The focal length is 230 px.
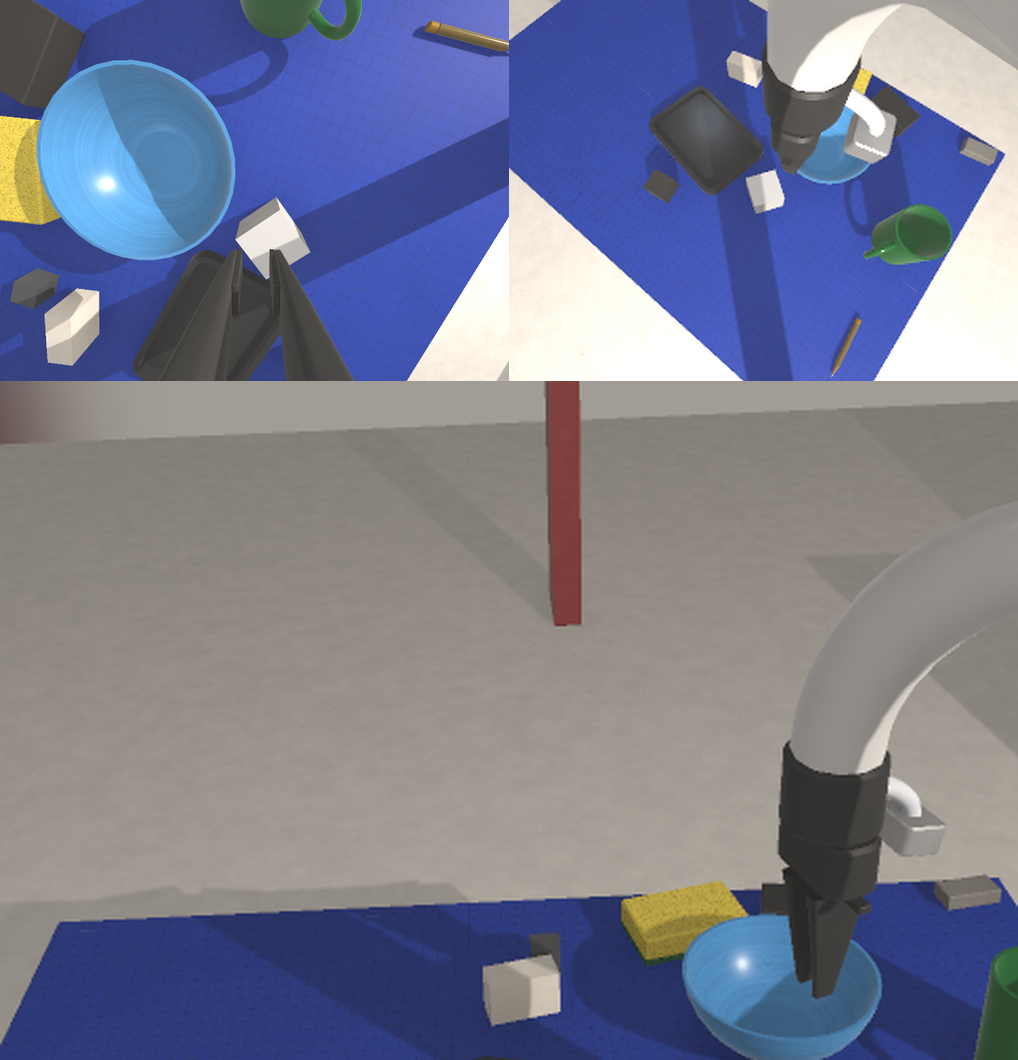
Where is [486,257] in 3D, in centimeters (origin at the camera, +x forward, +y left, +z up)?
(90.6, -92.6, -26.8)

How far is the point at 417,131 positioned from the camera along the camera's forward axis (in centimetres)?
23.2

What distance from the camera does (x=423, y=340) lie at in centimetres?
28.2

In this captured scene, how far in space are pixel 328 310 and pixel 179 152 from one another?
0.25 m

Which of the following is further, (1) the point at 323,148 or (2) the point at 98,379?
(2) the point at 98,379

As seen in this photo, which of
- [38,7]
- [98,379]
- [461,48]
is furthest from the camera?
[98,379]

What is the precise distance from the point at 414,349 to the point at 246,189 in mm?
293

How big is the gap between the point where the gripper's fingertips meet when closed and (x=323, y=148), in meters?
0.16

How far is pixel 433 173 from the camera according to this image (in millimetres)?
241

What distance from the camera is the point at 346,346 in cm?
28.6

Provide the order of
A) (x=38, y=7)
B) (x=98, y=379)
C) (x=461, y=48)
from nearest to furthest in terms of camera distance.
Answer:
(x=38, y=7), (x=461, y=48), (x=98, y=379)

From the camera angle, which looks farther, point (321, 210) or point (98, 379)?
point (98, 379)

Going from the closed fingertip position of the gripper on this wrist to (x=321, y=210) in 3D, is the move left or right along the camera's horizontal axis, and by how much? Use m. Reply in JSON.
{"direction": "right", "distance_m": 0.074}

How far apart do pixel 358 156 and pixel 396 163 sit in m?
0.04

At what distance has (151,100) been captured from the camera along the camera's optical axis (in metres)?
0.21

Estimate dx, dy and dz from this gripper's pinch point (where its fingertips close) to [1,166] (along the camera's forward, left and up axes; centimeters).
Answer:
(10.1, 24.5, 6.0)

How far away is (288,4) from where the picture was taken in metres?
0.17

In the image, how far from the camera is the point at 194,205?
9.35 inches

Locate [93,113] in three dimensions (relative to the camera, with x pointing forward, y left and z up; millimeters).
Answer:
(204, 145, 69)

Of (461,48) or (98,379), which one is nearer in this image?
(461,48)

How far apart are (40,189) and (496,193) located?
0.47m

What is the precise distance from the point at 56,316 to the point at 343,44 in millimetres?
399

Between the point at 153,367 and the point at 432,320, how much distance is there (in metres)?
0.35

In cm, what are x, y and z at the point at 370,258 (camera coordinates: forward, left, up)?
(26.2, -13.4, -7.8)

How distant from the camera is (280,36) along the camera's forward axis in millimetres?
215

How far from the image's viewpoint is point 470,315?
0.96m

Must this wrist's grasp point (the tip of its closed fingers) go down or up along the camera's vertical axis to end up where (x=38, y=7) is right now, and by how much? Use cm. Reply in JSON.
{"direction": "up", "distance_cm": 18.9}
